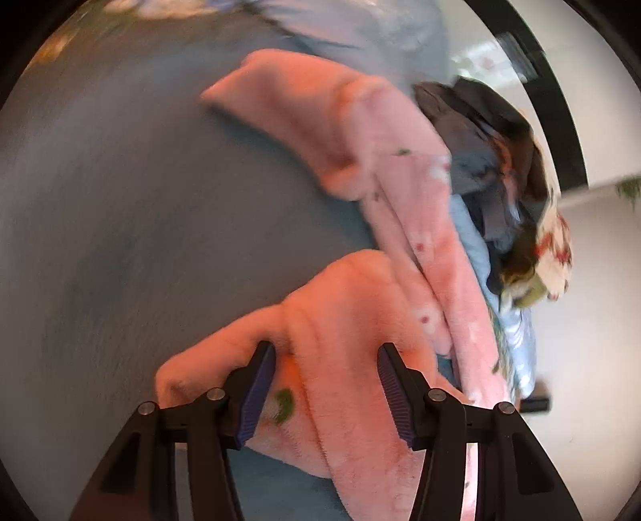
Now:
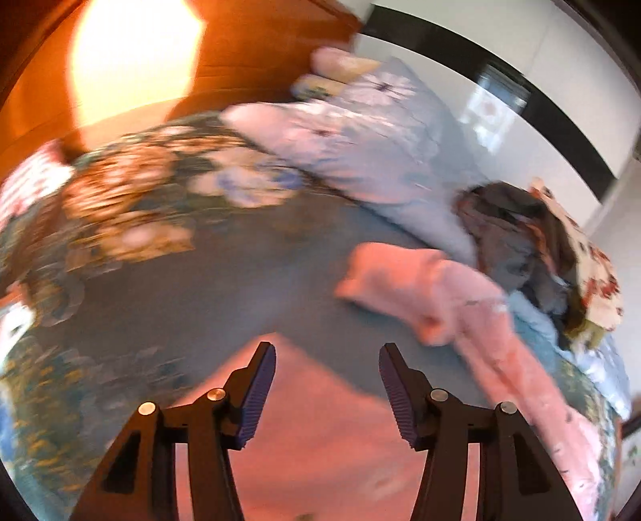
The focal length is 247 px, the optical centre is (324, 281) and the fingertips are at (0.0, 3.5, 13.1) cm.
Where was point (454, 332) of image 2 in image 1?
[368, 189]
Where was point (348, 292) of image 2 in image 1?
[217, 94]
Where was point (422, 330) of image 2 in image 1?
[322, 172]
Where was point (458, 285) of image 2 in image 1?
[389, 118]
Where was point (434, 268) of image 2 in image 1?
[360, 82]
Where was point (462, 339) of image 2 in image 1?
[376, 202]
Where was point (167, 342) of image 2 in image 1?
out of view
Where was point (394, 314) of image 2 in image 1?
[280, 137]
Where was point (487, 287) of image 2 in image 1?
[430, 139]
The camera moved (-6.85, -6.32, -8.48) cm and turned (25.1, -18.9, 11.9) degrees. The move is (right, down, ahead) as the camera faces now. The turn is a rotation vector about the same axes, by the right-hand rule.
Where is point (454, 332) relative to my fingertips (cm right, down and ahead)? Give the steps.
In image 1: (368, 189)
Lens distortion: too large to triangulate
Depth by eye: about 26.1 cm
Right of the camera: about 15.6 cm
Down from the camera: about 6.1 cm
Offset = (right, down, depth) - fingertips = (15.6, 6.1, 26.1) - (0.0, 3.5, 13.1) = (15.6, 2.6, 13.0) cm
Is that point where the fingertips would close? no
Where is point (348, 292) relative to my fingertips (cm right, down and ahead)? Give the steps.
In image 1: (217, 94)
Lens distortion: too large to triangulate
Depth by eye: about 26.6 cm
Right of the camera = (x - centre x) * depth / focal length = (348 - 324) * 26.6 / 247 = 2.6 cm
Down from the camera = (y - centre y) * depth / focal length = (292 - 281) * 26.6 / 247 = 1.2 cm
Offset = (right, down, depth) - fingertips = (2.6, 1.2, 26.6) - (0.0, 3.5, 13.1) = (2.6, -2.3, 13.5) cm
Is that point where the fingertips would close? no
